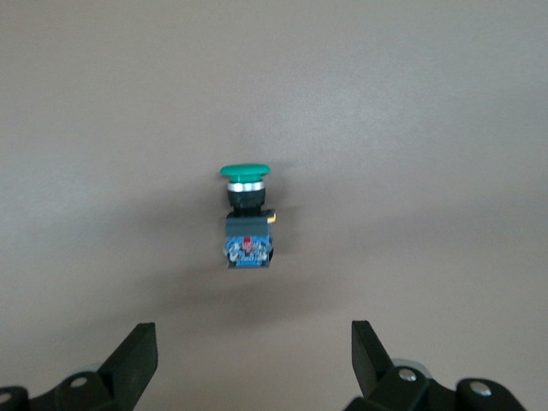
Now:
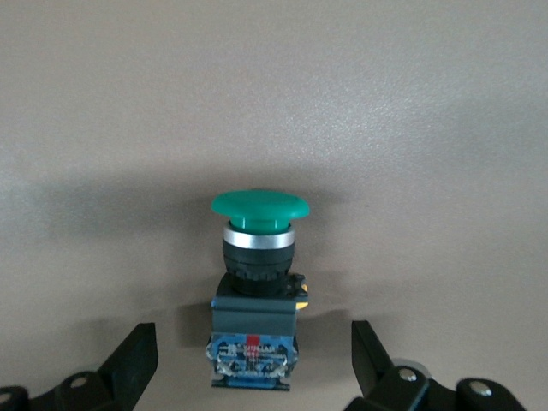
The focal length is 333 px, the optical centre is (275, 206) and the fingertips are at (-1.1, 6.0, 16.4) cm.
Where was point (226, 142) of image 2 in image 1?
[225, 139]
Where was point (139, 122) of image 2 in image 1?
[170, 124]
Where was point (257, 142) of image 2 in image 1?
[242, 138]
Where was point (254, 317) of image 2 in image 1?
[247, 227]
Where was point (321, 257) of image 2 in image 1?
[283, 198]
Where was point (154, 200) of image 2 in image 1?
[187, 175]
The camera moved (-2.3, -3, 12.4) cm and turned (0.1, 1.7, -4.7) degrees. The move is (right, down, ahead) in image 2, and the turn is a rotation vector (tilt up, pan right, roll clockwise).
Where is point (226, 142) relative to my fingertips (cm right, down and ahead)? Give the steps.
Match in image 1: (225, 139)
Lens distortion: small
Without the rotation = (225, 139) rotated by (-0.1, -1.7, 4.7) degrees = (221, 135)
Shift in y = 135 - 142 = -7 px, too small to triangulate
Depth by eye ≈ 15.0 cm
Right of the camera = (x - centre x) * depth / focal length = (226 - 275) * 15.0 / 333 = -2.2 cm
Down from the camera = (y - centre y) * depth / focal length = (142 - 206) * 15.0 / 333 = -2.9 cm
From the fingertips = (right, down, depth) - fingertips = (-2.2, -2.9, 15.0) - (-1.1, 6.0, 16.4) = (-1.1, -8.9, -1.4) cm
Is that point where the fingertips would close? no
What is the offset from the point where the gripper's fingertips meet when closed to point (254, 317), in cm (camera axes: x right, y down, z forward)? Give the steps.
Match in image 1: (247, 227)
Lens distortion: small
Without the rotation = (247, 227) rotated by (-0.1, -1.7, 4.7) degrees = (235, 225)
Shift in y = 225 - 317 = -92 px
Pixels from centre = 225 - 206 = 19 px
Depth = (focal length * move down - pixels from centre * move ahead) / shift = (333 * (-3) - 19 * 12.4) / (-92) = (-999 - 235.6) / (-92) = -1234.6 / (-92) = 13.4 cm
Right of the camera = (x - centre x) * depth / focal length = (254 - 275) * 13.4 / 333 = -0.8 cm
Down from the camera = (y - centre y) * depth / focal length = (317 - 206) * 13.4 / 333 = 4.5 cm
From the fingertips = (right, down, depth) - fingertips = (-0.8, 4.5, 13.4) - (-1.1, 6.0, 16.4) = (0.3, -1.5, -3.0) cm
Is that point where the fingertips would close? maybe
